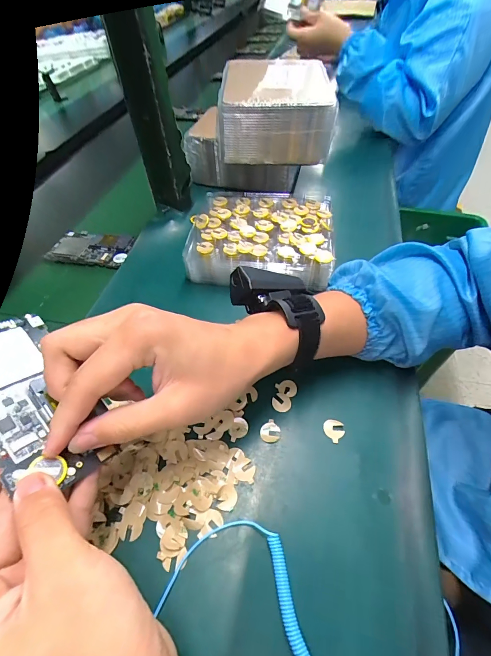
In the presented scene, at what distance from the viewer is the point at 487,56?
0.62m

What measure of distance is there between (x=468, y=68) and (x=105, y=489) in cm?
89.8

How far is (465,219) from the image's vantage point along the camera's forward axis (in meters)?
0.72

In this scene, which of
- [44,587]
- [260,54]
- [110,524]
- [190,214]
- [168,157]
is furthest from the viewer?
[260,54]

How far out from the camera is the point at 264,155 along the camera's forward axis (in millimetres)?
421

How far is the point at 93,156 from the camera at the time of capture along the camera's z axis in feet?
2.92

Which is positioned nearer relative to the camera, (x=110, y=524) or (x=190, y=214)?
(x=110, y=524)

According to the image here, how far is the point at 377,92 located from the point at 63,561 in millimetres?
791

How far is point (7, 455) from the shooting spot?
18.4 cm

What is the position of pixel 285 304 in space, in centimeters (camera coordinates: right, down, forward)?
(3.1, -1.8, 25.3)

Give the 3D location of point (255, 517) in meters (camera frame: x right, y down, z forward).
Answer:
(0.008, 0.142, 0.240)

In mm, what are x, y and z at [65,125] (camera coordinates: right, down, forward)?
(-573, -644, 1023)

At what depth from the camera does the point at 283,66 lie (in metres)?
0.44

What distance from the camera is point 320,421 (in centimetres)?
28.4

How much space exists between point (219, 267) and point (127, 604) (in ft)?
0.99

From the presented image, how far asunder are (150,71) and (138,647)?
0.47m

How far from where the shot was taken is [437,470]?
39.8 cm

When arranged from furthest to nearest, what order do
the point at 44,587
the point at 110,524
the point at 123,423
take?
the point at 110,524, the point at 123,423, the point at 44,587

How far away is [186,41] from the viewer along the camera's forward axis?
1695mm

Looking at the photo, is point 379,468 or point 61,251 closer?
point 379,468

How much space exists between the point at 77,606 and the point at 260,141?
0.45 m

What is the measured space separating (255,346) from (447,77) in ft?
2.24

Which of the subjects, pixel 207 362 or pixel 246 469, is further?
pixel 246 469
